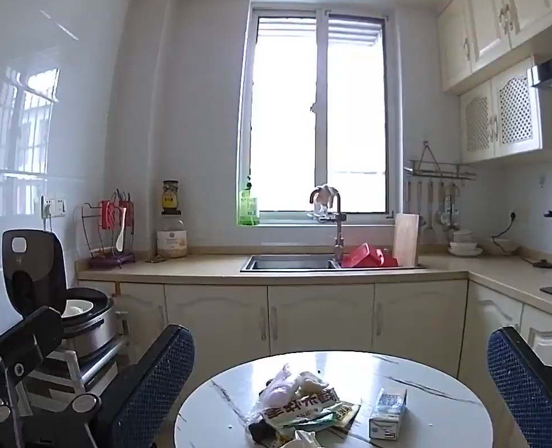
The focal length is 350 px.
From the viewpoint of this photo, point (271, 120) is 207.2 centimeters away.
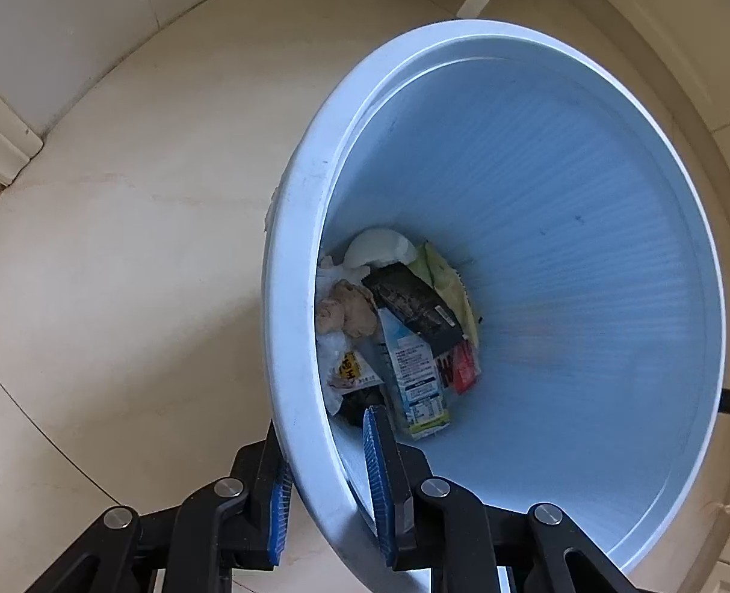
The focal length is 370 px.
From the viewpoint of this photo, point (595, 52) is 58.3 centimeters away.
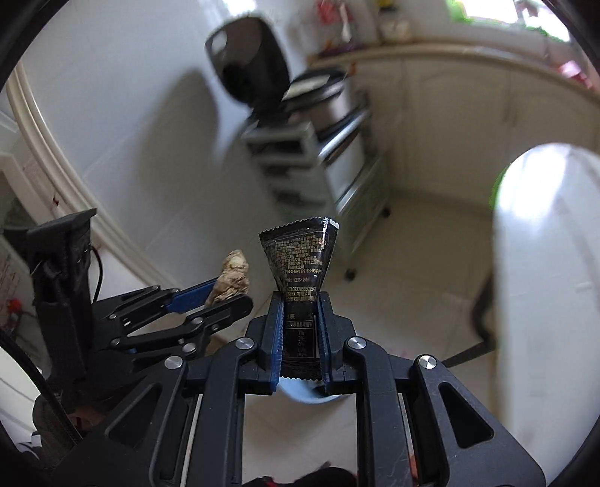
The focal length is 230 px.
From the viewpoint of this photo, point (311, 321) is 10.1 centimeters away.
